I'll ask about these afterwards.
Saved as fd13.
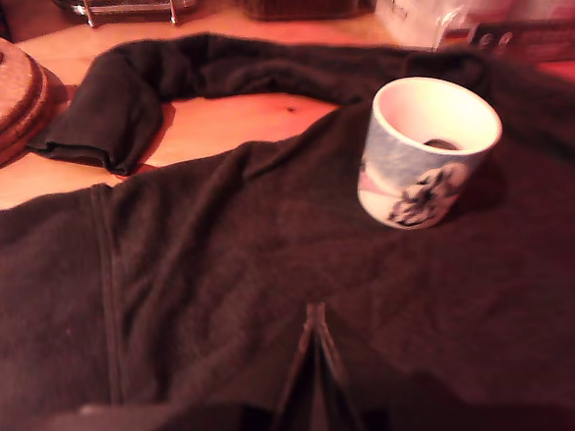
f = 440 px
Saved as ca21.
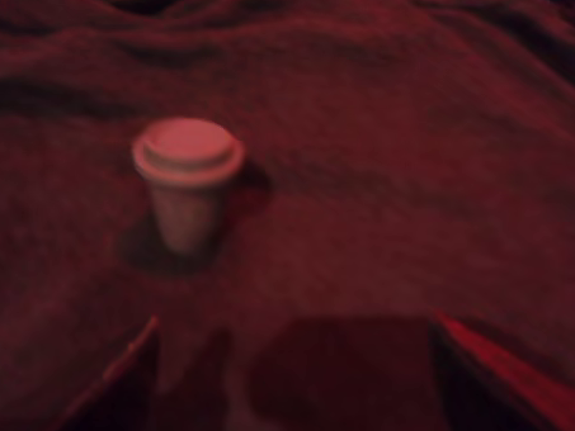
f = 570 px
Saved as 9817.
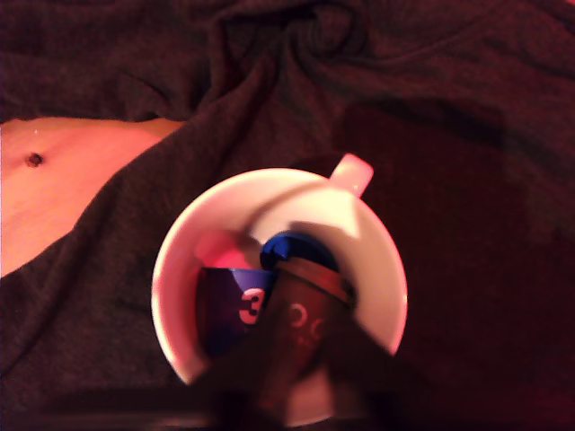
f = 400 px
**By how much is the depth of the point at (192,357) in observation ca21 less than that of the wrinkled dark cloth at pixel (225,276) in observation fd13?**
0.110 metres

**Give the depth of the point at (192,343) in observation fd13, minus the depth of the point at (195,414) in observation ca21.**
0.093 metres

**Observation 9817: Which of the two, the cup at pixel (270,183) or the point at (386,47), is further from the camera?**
the point at (386,47)

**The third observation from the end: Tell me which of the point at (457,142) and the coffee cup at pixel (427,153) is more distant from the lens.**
the point at (457,142)

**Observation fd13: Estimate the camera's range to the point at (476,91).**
roughly 0.416 metres

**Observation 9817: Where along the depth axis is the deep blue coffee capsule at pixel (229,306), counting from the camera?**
roughly 0.165 metres

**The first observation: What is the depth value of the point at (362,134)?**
roughly 0.372 metres

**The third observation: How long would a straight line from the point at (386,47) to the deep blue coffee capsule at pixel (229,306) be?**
roughly 0.175 metres

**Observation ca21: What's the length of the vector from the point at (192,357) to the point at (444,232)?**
roughly 0.109 metres

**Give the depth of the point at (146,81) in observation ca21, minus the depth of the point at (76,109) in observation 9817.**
0.056 metres

